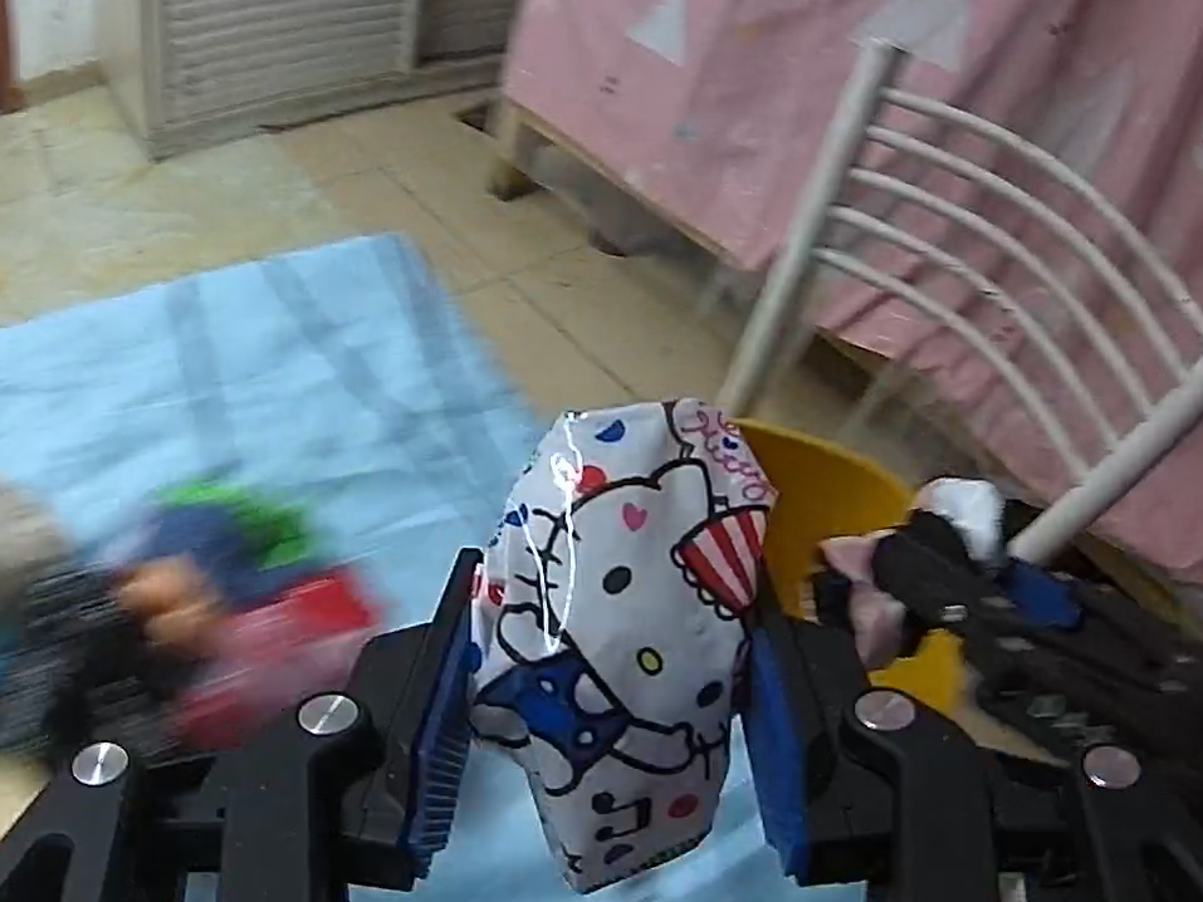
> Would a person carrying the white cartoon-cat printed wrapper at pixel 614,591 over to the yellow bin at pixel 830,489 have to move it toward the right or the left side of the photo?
right
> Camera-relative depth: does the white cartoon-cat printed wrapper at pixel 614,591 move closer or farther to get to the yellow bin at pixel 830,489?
farther
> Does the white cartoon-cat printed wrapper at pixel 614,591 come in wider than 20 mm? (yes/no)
Yes.
